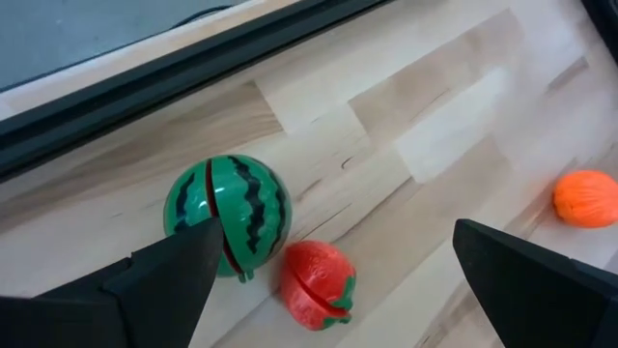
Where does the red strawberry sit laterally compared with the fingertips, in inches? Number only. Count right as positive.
-0.3

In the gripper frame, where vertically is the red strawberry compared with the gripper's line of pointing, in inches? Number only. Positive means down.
+2.2

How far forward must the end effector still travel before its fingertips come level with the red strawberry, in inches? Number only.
1.6

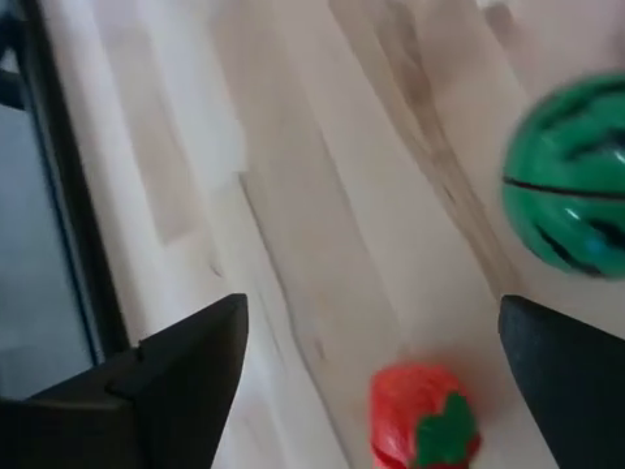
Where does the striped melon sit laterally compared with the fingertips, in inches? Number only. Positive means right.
+2.5

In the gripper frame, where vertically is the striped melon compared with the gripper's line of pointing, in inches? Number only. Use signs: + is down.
-1.3

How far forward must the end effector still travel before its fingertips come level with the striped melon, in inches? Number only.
0.5

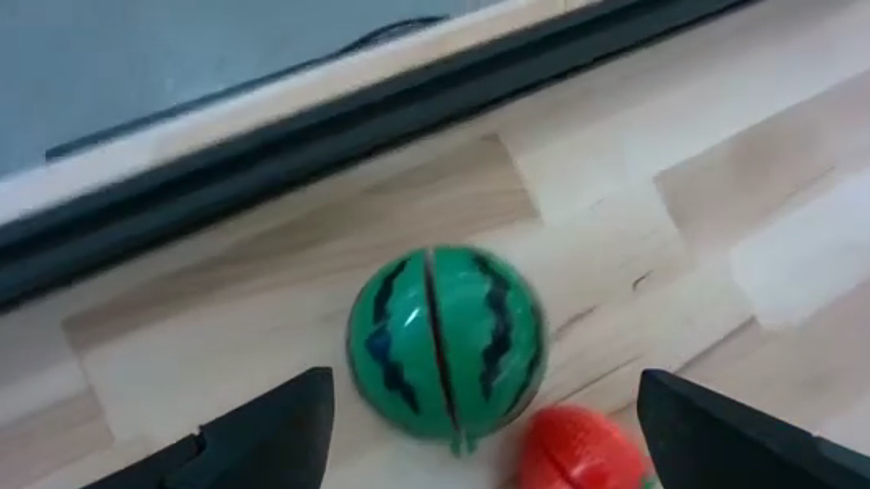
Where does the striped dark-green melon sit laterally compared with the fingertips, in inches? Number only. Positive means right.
-0.3

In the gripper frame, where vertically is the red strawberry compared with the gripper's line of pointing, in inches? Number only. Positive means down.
+2.1

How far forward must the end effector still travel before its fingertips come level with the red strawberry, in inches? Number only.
1.5

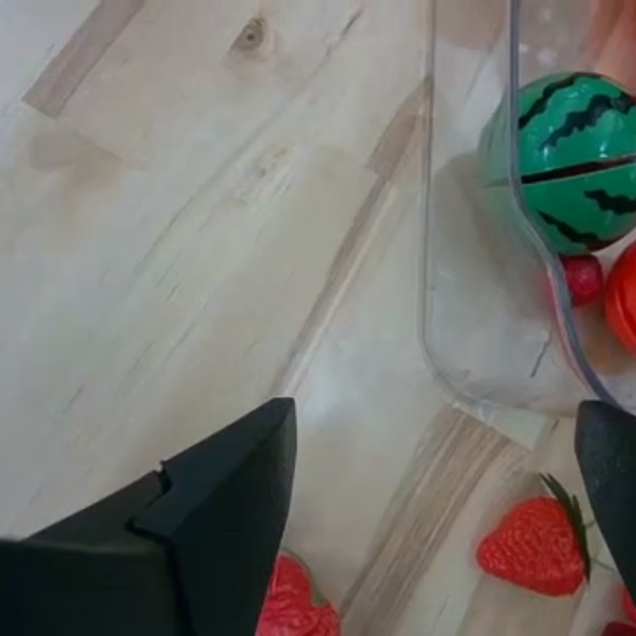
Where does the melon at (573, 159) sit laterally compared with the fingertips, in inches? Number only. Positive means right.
+1.9

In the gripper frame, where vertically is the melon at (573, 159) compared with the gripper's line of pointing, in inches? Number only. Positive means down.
-1.7

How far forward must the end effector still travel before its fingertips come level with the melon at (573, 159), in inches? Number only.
3.7

